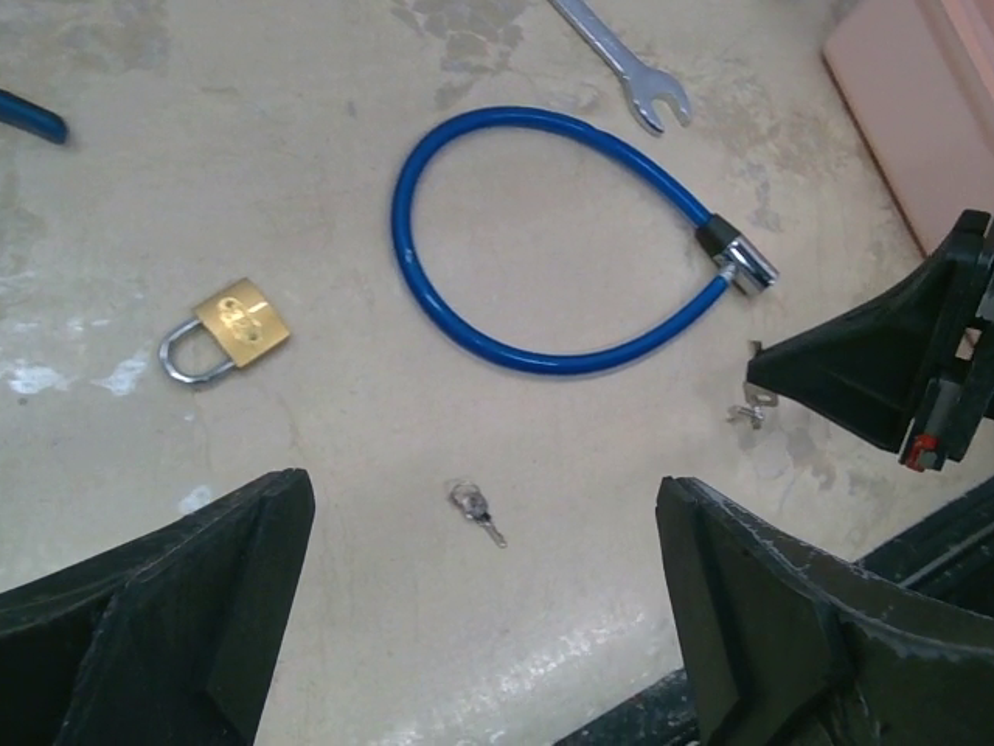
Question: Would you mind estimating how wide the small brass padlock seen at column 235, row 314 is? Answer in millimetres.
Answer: 35 millimetres

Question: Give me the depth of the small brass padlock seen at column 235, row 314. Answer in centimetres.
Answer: 32 centimetres

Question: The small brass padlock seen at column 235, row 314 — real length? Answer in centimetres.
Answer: 6 centimetres

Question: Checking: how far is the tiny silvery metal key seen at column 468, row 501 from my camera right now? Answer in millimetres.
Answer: 358 millimetres

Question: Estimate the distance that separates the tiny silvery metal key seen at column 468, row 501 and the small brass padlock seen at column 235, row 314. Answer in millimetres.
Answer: 151 millimetres

